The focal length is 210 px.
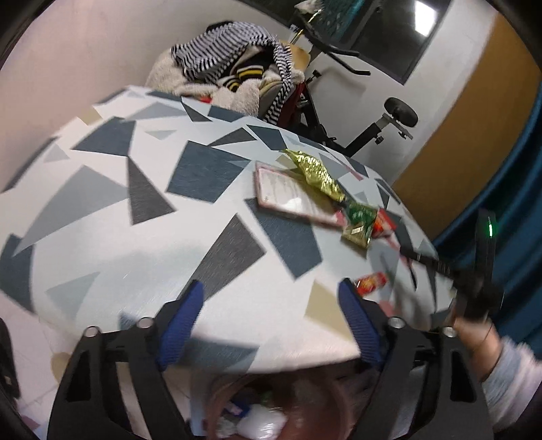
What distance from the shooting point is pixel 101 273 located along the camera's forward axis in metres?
0.136

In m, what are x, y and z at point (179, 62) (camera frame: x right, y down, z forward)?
(-0.379, -0.684, 0.613)

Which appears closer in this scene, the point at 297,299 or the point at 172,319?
the point at 172,319

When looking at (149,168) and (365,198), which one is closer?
(149,168)

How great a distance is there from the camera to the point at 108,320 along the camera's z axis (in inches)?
4.59

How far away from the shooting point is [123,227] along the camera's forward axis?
174mm

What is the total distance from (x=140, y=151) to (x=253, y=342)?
0.298 meters

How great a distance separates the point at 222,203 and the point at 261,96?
55.2 cm

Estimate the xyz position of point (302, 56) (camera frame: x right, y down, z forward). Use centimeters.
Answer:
(16.9, -86.5, 79.7)

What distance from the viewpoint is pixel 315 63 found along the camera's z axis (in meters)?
1.142

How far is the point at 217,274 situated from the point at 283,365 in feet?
0.353

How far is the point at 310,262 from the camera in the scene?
0.831ft

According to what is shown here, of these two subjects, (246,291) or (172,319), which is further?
(246,291)

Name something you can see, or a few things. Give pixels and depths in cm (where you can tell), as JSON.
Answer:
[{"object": "small red wrapper", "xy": [371, 283], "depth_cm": 25.7}, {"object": "trash bin", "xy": [257, 416]}, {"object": "flat pack", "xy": [288, 193], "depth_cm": 31.2}]

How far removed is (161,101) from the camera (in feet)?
1.334

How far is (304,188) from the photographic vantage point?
345 millimetres

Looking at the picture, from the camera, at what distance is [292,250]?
0.253m

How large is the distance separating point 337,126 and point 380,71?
0.524 meters
